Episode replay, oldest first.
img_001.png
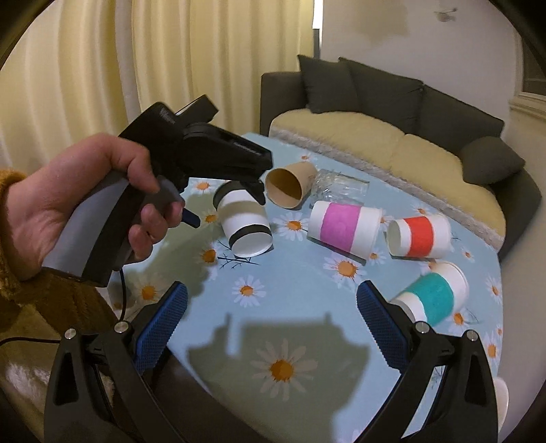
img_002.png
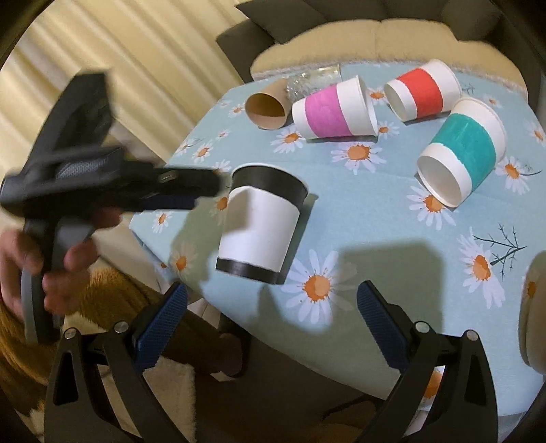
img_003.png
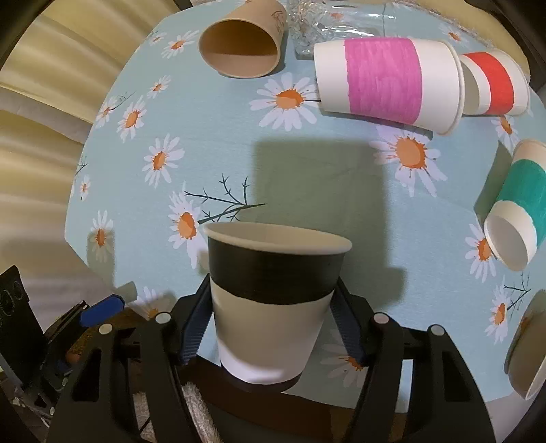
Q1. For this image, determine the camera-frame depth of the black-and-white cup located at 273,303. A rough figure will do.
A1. 75 mm

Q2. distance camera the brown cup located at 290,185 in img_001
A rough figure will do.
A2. 381 mm

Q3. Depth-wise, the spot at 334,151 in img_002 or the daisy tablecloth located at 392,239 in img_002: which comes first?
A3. the daisy tablecloth located at 392,239 in img_002

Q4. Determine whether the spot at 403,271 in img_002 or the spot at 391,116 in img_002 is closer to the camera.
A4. the spot at 403,271 in img_002

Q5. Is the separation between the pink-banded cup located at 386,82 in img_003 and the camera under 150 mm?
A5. yes

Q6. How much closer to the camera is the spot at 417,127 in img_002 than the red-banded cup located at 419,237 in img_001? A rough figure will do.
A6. 51 mm

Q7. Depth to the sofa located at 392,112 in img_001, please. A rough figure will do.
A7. 903 mm

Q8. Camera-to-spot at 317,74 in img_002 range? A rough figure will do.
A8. 228 mm

